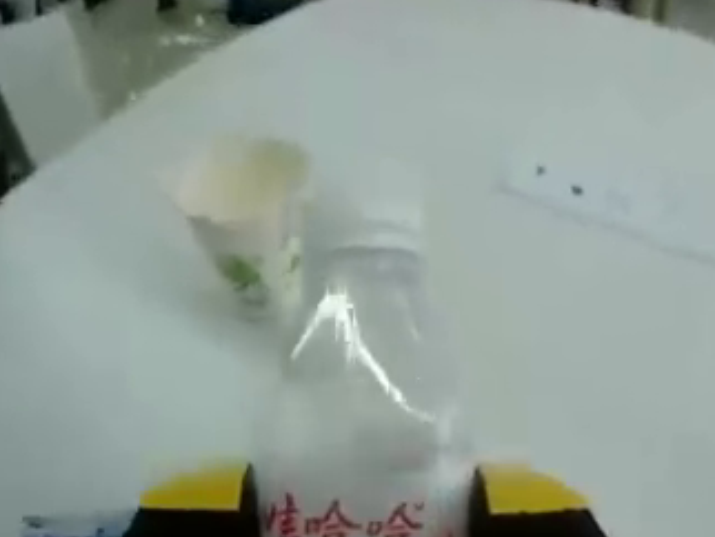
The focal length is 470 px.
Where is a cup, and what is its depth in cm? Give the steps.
Location: (236, 189)
Edges: (208, 251), (306, 186)
Apparent size = √((306 − 208)² + (251 − 186)²) = 118 px
Actual size ≈ 5.6 cm
Depth = focal length × actual size ÷ apparent size = 470 × 5.6 ÷ 118 = 22.3 cm
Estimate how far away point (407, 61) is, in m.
0.500
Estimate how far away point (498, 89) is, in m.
0.435
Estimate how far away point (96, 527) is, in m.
0.156
